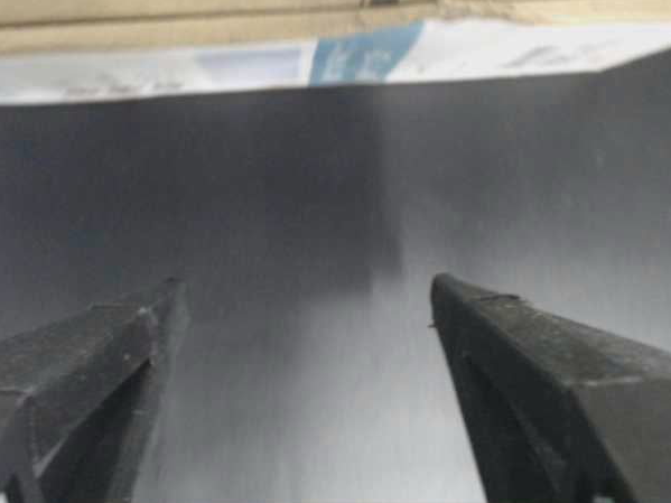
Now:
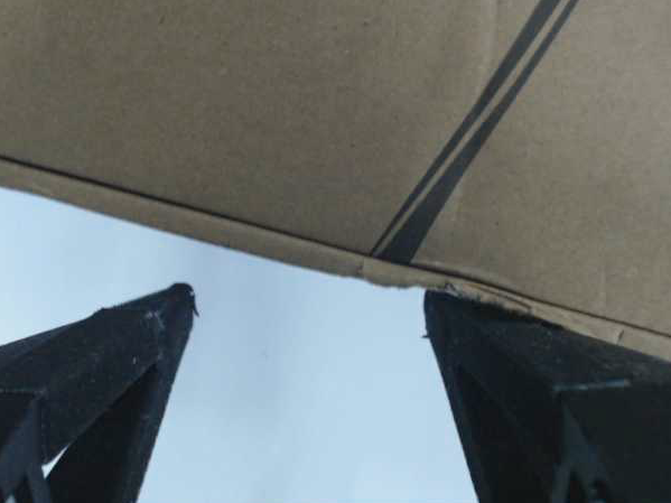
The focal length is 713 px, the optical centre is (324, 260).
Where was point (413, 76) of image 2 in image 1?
out of view
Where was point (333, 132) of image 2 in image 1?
out of view
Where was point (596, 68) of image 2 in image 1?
out of view
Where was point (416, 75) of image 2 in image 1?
out of view
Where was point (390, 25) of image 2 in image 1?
out of view
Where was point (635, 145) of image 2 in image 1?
out of view
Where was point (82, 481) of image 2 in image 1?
on the gripper
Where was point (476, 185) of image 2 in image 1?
out of view
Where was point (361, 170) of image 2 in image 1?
out of view
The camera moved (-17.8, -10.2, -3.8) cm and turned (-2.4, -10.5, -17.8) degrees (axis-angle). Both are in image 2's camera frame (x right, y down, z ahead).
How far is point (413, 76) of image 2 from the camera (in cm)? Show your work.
In image 1: out of view, so can't triangulate
Depth by eye ≈ 12.8 cm
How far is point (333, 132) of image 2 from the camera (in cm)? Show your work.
In image 1: out of view, so can't triangulate
Depth by eye ≈ 13.1 cm
